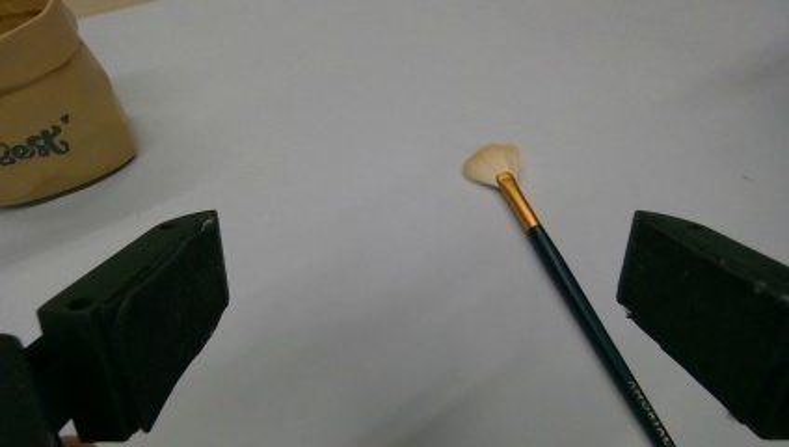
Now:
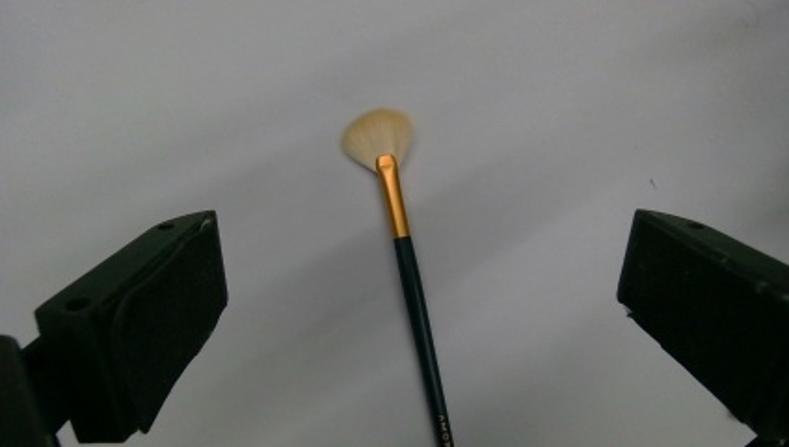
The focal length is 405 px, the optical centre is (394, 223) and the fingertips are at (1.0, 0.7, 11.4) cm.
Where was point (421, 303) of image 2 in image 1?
[565, 272]
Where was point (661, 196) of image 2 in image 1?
[759, 189]
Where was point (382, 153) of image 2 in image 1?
[500, 172]
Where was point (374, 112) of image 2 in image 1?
[488, 146]
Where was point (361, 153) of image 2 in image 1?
[482, 175]
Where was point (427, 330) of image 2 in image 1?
[580, 297]
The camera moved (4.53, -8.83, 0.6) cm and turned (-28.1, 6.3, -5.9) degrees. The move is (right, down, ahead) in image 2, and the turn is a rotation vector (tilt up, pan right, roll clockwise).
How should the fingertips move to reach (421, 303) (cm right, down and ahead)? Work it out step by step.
In image 1: (565, 272)
Lens distortion: small
Without the rotation = (565, 272) rotated by (28.1, -6.3, 5.9) degrees = (526, 84)
Shift in y = 84 - 303 = -219 px
Pixels from centre = 84 - 223 = -139 px
Depth = (focal length * move down - pixels from centre * move ahead) / shift = (405 * (-8.83) - (-139) * 0.6) / (-219) = (-3576.15 - (-83.4)) / (-219) = -3492.75 / (-219) = 15.9 cm
Right of the camera = (x - centre x) * depth / focal length = (421 - 394) * 15.9 / 405 = 1.1 cm
Down from the camera = (y - centre y) * depth / focal length = (303 - 223) * 15.9 / 405 = 3.1 cm
Offset = (right, down, depth) - fingertips = (1.1, 3.1, 15.9) - (1.0, 0.7, 11.4) = (0.1, 2.4, 4.5) cm
Would the fingertips close on that exact spot? no
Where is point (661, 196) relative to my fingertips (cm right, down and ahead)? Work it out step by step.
In image 1: (759, 189)
Lens distortion: small
Without the rotation = (759, 189) rotated by (28.1, -6.3, 5.9) degrees = (742, 18)
Shift in y = 18 - 196 = -178 px
Pixels from centre = 18 - 223 = -205 px
Depth = (focal length * move down - pixels from centre * move ahead) / shift = (405 * (-8.83) - (-205) * 0.6) / (-178) = (-3576.15 - (-123)) / (-178) = -3453.15 / (-178) = 19.4 cm
Right of the camera = (x - centre x) * depth / focal length = (661 - 394) * 19.4 / 405 = 12.8 cm
Down from the camera = (y - centre y) * depth / focal length = (196 - 223) * 19.4 / 405 = -1.3 cm
Offset = (right, down, depth) - fingertips = (12.8, -1.3, 19.4) - (1.0, 0.7, 11.4) = (11.8, -2.0, 8.0) cm
Would the fingertips close on that exact spot? no
